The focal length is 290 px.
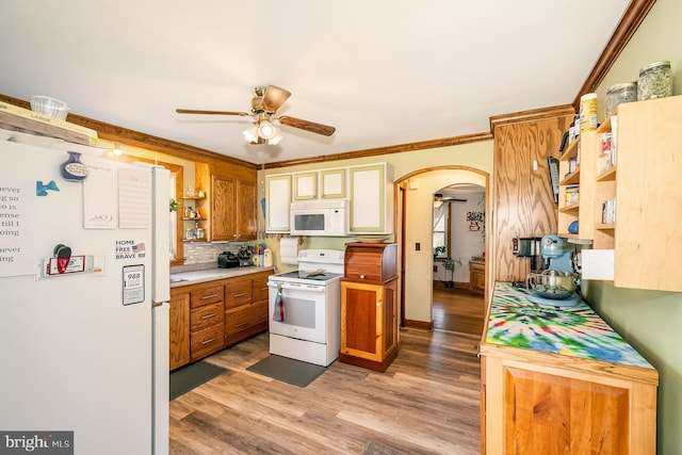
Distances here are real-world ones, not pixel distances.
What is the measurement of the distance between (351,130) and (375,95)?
0.79 meters

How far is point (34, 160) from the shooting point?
949 millimetres

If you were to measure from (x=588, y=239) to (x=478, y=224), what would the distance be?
6.29 metres

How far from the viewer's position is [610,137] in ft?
3.88

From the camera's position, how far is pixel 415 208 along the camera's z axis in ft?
14.5

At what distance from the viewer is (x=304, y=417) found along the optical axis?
222 cm

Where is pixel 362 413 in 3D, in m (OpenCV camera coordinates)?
(0.17, 1.48, 2.28)

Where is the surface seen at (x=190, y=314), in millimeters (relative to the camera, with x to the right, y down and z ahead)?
(-1585, 918, 3004)

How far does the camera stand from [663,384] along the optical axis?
1.08m

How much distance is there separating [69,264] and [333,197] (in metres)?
2.76

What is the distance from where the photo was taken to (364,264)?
3.08 m

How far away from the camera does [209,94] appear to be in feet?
7.00

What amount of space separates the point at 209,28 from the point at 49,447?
6.06 ft

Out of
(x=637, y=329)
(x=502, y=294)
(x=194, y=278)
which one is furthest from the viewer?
(x=194, y=278)

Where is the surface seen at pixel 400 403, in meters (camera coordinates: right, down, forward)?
(0.50, 1.48, 2.41)

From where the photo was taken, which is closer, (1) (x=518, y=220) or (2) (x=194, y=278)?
(1) (x=518, y=220)

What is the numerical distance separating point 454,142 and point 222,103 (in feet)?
7.88

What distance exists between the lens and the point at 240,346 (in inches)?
139

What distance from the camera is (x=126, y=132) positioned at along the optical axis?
113 inches

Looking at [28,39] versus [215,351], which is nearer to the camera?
[28,39]

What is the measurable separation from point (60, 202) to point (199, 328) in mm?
2478

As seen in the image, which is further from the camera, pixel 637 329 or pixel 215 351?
pixel 215 351

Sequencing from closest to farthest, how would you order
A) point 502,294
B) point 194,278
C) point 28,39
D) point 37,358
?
point 37,358 → point 28,39 → point 502,294 → point 194,278
